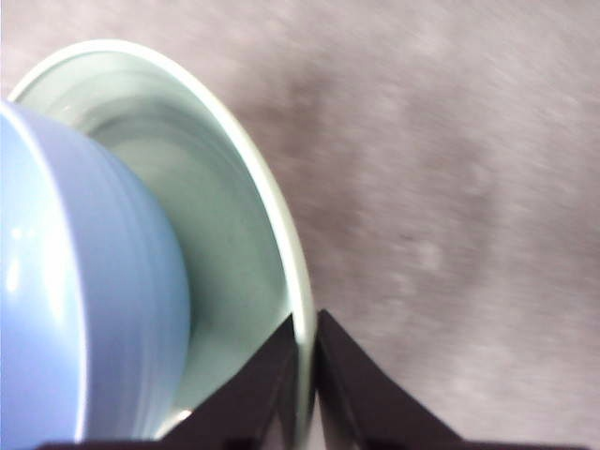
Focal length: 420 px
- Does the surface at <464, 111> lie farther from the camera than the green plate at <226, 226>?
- Yes.
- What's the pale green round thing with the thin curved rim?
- It looks like a shallow dish, either a plate or a bowl.
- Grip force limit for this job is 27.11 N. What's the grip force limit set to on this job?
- 27.11 N
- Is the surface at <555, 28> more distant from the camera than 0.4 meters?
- No.
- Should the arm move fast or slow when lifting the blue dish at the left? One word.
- Slow
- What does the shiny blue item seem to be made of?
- Glazed ceramic or glossy plastic
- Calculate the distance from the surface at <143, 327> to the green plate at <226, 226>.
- ~0.043 meters.
